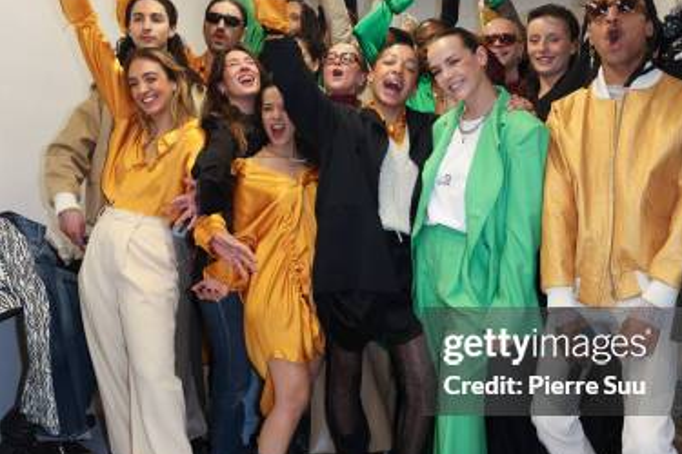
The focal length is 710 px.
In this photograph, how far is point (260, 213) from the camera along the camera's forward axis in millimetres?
2370

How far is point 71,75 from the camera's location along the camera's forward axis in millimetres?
3990

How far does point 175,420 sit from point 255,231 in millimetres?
702

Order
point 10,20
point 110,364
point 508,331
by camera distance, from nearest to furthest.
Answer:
point 508,331 < point 110,364 < point 10,20

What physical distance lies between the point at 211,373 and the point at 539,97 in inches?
65.8

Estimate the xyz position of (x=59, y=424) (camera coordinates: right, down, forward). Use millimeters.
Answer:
(-1064, 745, 2646)

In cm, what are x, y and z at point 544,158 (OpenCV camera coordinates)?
(60, -20, 212)

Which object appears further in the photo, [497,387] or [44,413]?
[44,413]

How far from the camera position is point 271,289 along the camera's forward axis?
232cm

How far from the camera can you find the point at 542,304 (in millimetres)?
2255

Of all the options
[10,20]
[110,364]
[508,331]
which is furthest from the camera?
[10,20]

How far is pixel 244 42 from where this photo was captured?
2999mm

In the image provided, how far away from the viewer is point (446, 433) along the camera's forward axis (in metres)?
2.09

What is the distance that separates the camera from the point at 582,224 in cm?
202

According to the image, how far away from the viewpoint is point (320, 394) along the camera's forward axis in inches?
111

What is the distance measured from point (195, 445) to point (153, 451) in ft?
2.10

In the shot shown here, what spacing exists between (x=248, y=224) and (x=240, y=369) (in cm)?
54

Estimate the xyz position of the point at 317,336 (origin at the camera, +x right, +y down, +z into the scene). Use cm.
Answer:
(-8, 37, 237)

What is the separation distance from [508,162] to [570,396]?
2.37 feet

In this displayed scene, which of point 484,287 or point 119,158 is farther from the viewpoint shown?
point 119,158

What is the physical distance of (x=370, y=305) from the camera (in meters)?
2.24

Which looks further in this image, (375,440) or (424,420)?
(375,440)

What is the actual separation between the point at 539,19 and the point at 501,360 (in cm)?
132
